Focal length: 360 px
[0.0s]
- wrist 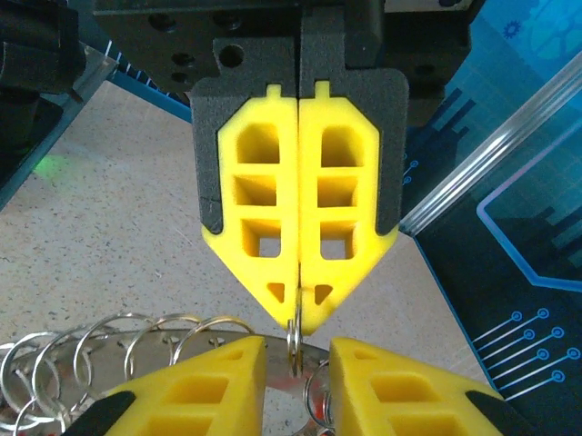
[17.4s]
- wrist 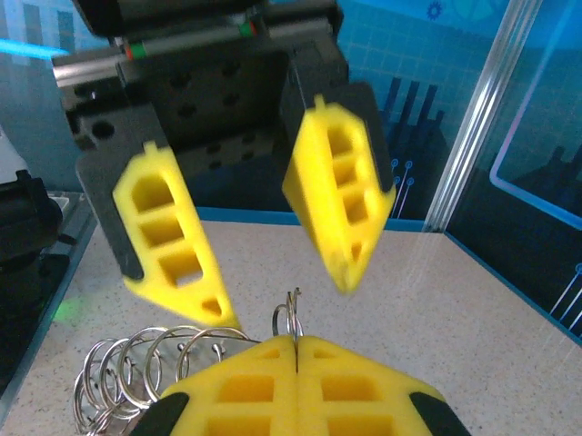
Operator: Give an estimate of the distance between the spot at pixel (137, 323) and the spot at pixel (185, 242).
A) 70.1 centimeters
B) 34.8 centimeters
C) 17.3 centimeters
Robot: B
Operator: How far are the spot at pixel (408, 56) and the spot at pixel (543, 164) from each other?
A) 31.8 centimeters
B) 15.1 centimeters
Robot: A
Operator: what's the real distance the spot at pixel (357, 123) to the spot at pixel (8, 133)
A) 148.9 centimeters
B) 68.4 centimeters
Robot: B
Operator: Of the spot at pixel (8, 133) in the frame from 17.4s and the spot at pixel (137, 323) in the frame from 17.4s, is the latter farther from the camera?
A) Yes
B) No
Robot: B
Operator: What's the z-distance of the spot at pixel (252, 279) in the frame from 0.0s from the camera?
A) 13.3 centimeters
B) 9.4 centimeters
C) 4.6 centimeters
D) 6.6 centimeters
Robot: B
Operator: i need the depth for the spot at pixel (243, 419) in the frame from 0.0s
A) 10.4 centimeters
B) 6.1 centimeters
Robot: B
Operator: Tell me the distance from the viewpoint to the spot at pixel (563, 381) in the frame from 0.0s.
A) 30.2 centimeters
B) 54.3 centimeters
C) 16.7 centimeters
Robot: B
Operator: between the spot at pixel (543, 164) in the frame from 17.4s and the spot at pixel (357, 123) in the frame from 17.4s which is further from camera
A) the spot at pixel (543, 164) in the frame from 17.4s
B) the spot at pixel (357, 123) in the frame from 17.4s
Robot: A
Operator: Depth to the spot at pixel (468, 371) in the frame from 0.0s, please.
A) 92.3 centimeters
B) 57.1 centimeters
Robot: B
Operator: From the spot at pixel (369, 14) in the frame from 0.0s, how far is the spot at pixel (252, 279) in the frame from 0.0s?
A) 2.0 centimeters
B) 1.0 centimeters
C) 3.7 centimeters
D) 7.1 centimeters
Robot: D
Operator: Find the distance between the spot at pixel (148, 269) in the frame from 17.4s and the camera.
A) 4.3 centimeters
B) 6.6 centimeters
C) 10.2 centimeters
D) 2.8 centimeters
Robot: C
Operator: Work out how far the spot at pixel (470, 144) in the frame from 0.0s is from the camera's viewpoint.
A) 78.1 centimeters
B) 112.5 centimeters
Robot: A
